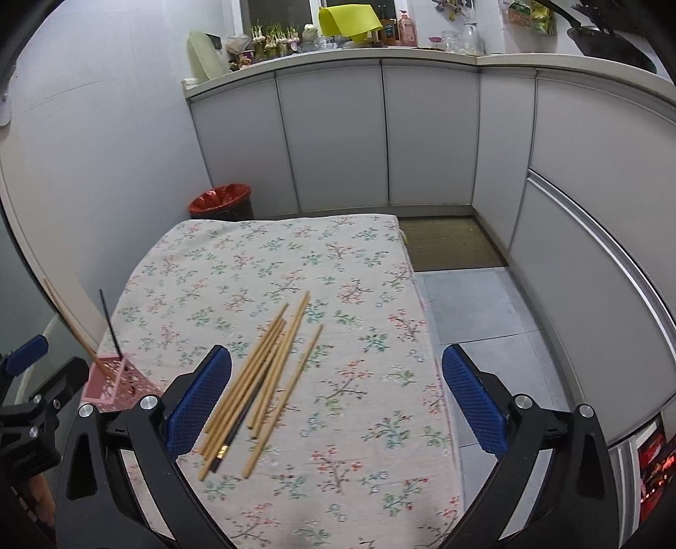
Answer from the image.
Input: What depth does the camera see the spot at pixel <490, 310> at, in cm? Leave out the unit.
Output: 72.6
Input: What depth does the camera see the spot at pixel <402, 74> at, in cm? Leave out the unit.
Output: 73.3
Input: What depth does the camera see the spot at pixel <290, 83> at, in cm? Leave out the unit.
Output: 77.6
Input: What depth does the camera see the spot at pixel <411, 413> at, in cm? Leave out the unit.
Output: 25.6
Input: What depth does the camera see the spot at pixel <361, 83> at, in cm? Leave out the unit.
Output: 77.3
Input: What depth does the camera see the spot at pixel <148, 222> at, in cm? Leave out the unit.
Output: 67.8
